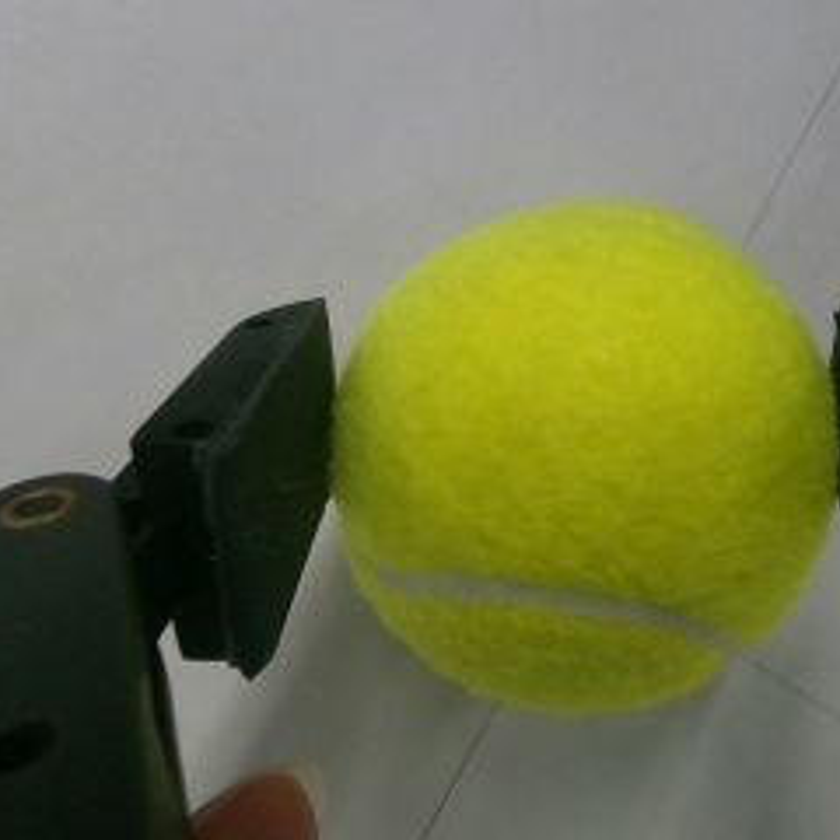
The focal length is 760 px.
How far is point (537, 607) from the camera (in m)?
0.072
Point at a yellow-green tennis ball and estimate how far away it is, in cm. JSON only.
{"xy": [586, 446], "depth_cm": 6.8}
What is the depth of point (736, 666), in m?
0.136
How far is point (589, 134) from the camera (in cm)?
17.3
